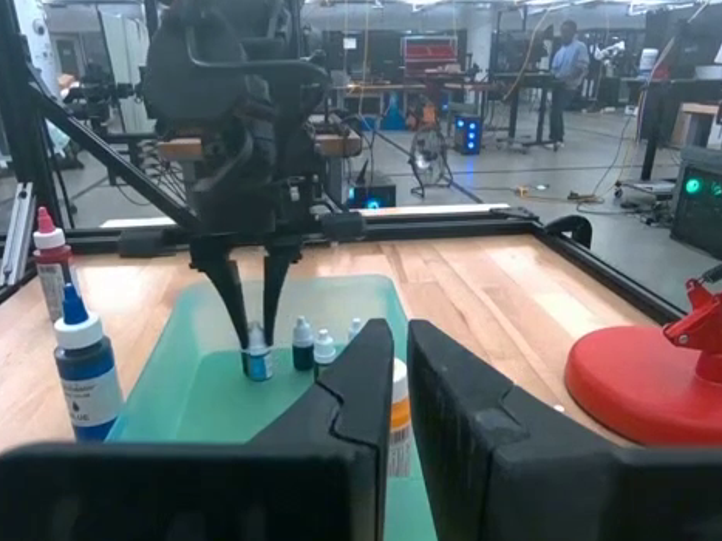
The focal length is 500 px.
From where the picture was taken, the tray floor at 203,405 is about 391 millimeters away.
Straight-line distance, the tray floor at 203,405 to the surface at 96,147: 496 millimeters.
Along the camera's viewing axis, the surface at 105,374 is 286 millimeters out.
